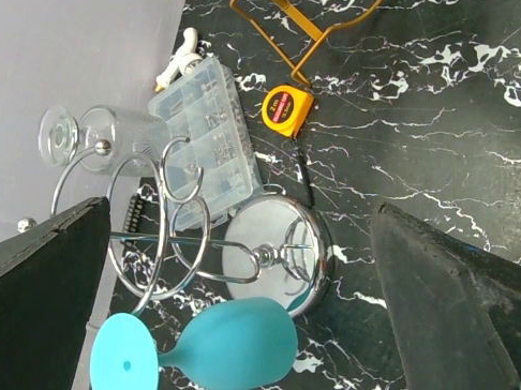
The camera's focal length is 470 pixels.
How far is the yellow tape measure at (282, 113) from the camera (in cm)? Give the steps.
Real size ~ 5.6 cm
Endpoints: (274, 130), (295, 88)
Apparent size = sqrt((295 - 274)**2 + (130 - 88)**2) = 47 px
Distance = focal length * real size / apparent size = 470 * 5.6 / 47 = 56.0 cm
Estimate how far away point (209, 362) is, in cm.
37.1
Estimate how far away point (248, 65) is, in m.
0.632
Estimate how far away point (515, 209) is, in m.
0.405
